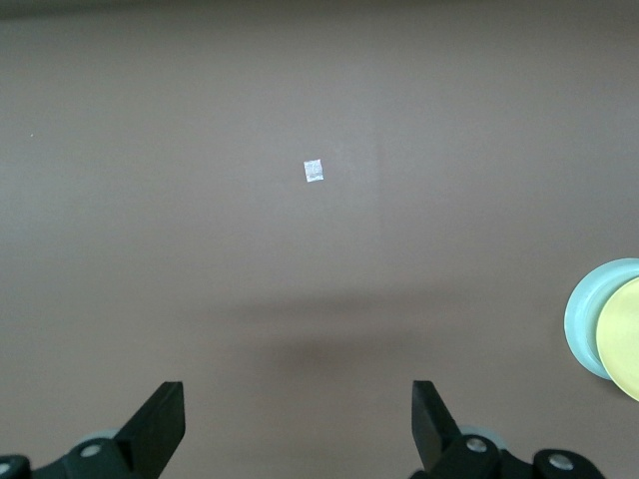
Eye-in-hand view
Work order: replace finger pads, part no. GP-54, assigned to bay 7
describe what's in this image A plain grey-brown surface with a small whitish square on it, round light blue and pale yellow items at the right edge, and two black gripper fingers at the bottom.
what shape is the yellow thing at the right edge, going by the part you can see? Round, cut off by the frame
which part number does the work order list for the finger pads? The work order lists part number GP-54.
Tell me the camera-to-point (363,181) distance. 21.8 inches, roughly.
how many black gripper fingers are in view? Two black gripper fingers are in view.
